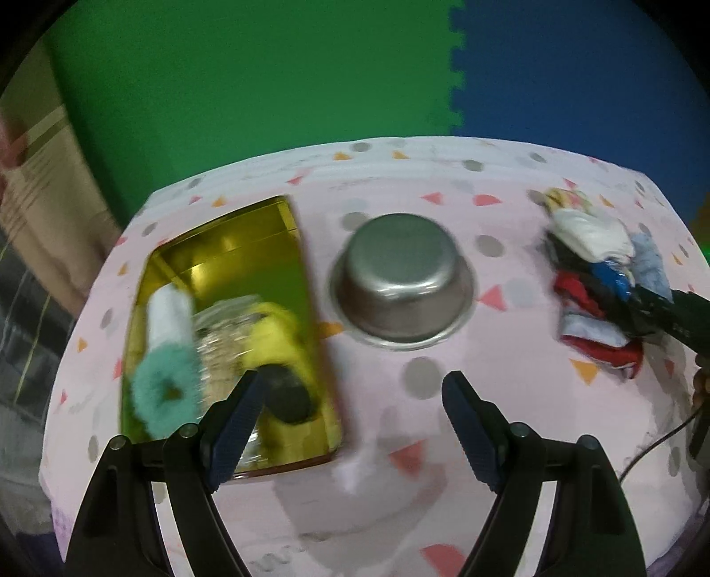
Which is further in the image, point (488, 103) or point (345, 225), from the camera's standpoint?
point (488, 103)

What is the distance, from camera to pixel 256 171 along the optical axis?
38.6cm

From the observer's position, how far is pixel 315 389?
0.176m

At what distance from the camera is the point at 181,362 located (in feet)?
0.557

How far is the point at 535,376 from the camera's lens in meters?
0.169

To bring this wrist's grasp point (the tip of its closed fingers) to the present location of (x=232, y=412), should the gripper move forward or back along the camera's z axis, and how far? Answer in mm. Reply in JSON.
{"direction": "back", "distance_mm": 50}

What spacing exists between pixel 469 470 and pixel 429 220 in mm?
191

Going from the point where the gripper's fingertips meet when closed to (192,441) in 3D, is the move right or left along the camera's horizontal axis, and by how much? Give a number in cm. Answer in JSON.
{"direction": "left", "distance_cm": 4.8}

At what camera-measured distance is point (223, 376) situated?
0.542ft

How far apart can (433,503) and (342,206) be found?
11.71 inches

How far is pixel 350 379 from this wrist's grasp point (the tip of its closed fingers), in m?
0.066

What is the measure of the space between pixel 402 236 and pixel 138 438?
0.271 metres

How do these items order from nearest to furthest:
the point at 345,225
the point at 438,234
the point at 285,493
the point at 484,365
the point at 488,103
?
the point at 285,493
the point at 484,365
the point at 438,234
the point at 345,225
the point at 488,103

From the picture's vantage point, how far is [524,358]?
178 mm

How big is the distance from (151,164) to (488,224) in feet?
2.067

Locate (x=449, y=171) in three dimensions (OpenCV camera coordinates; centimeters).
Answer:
(12.6, -17.0, 31.8)

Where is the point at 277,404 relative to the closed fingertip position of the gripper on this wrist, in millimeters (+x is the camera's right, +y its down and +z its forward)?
(-50, 34, 37)

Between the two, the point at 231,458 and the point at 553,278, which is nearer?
the point at 231,458

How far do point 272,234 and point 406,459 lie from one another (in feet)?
0.818

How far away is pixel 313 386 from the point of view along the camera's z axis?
17.6cm

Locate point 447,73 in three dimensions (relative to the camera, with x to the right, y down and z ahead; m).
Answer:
(0.147, -0.353, 0.297)

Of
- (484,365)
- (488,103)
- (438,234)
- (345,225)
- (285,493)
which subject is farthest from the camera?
(488,103)

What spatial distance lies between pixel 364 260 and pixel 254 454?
0.503 ft

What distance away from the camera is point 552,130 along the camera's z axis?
1.075ft

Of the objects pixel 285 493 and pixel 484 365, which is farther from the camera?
pixel 484 365

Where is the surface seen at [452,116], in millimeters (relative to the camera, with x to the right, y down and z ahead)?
(165, -307, 359)

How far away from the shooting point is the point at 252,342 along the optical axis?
17.4 cm
